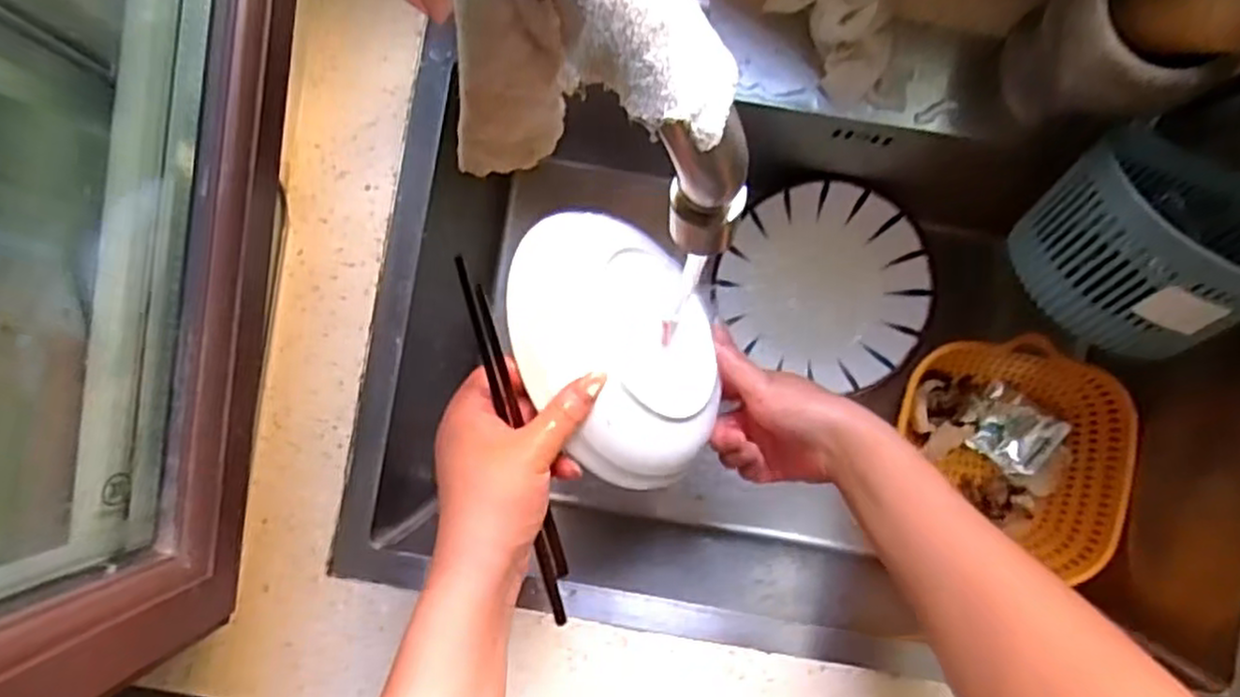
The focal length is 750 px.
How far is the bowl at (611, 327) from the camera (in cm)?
49.5
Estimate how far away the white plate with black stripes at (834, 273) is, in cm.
67.8
